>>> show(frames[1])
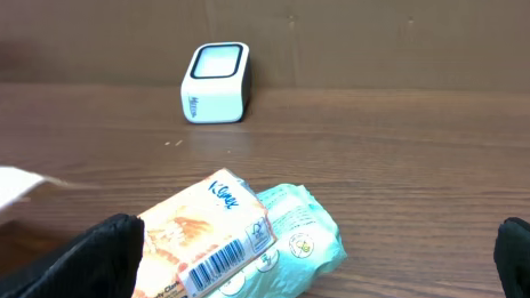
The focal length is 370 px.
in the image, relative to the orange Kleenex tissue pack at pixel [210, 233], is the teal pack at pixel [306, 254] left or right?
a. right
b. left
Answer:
a
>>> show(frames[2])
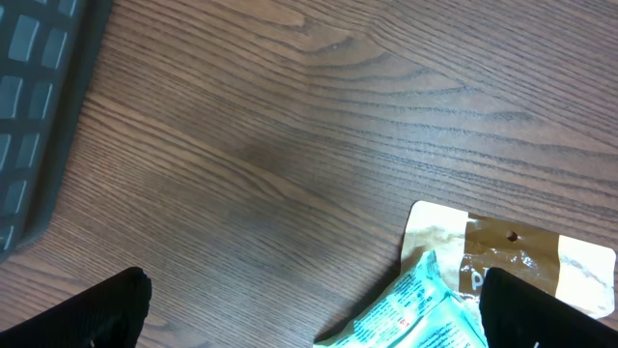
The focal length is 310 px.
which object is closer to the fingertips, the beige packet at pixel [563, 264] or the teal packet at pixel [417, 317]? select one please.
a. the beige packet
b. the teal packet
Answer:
b
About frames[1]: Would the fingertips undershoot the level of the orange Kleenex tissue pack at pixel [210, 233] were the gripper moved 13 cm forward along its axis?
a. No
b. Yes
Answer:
a
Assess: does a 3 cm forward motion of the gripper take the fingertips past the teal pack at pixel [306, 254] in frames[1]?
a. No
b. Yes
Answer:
a
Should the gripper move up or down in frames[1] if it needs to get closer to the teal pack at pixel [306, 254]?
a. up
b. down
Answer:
b
